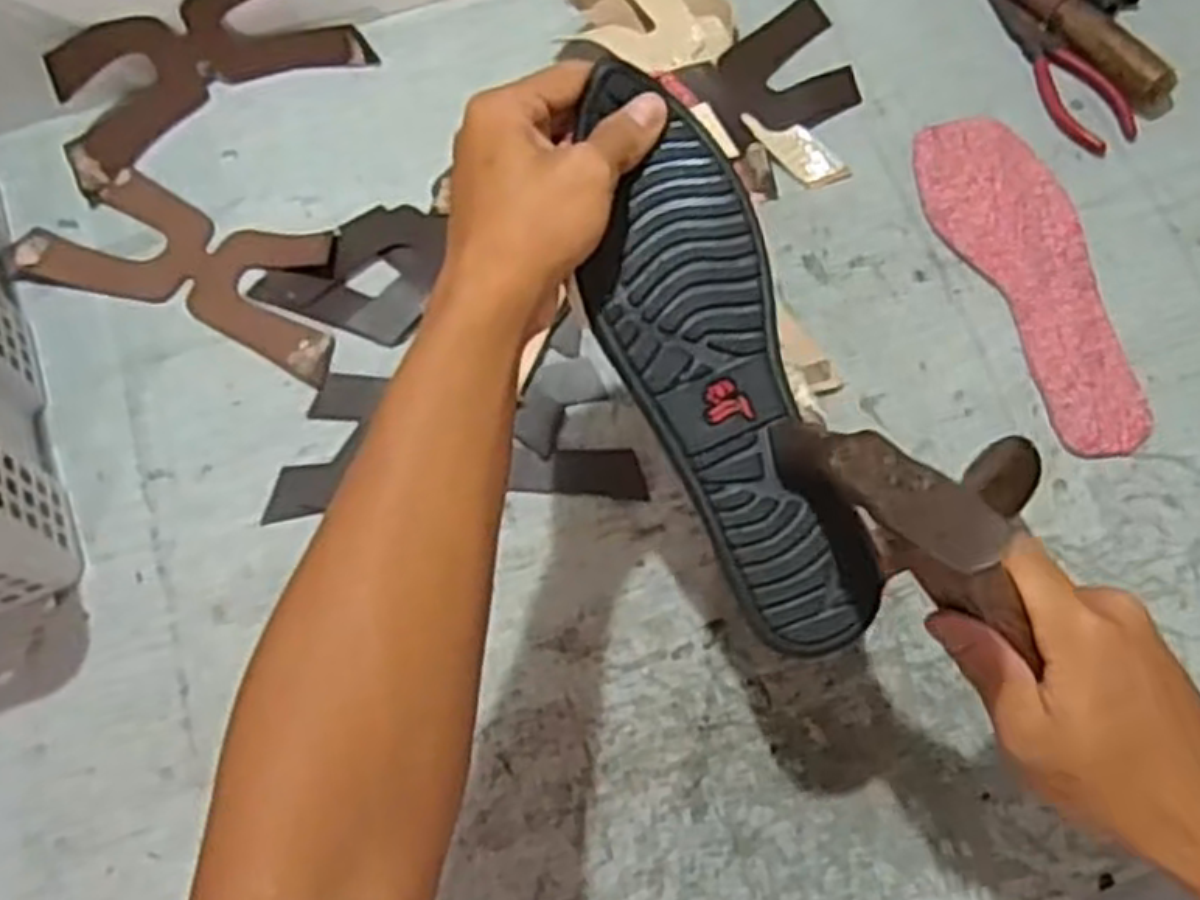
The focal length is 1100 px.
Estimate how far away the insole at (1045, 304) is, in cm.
69.4
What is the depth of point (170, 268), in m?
0.688
